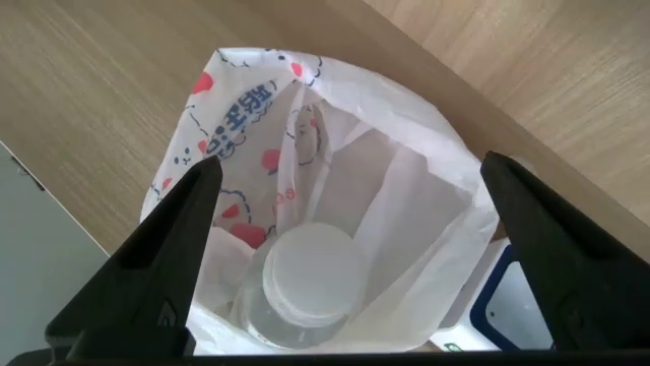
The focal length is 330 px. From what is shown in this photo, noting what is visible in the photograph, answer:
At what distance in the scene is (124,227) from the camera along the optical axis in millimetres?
304

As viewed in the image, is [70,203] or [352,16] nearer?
[70,203]

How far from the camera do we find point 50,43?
367 millimetres

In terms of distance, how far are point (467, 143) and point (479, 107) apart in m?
0.08

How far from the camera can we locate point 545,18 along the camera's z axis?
384 mm

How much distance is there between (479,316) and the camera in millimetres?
282

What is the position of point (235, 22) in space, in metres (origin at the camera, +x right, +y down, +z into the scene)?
(-0.123, -0.220, 0.453)

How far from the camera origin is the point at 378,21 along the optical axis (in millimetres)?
523

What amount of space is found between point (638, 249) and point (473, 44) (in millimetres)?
365

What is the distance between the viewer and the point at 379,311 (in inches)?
10.09

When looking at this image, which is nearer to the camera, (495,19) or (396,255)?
(396,255)

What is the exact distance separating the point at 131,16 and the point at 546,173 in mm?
608

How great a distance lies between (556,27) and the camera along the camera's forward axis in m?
0.38

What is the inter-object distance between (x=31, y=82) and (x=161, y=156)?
15.7 centimetres

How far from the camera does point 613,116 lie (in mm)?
404

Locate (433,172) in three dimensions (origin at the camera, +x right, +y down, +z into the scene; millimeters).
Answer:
(118, -11, 360)

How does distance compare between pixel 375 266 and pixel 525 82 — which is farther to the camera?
pixel 525 82
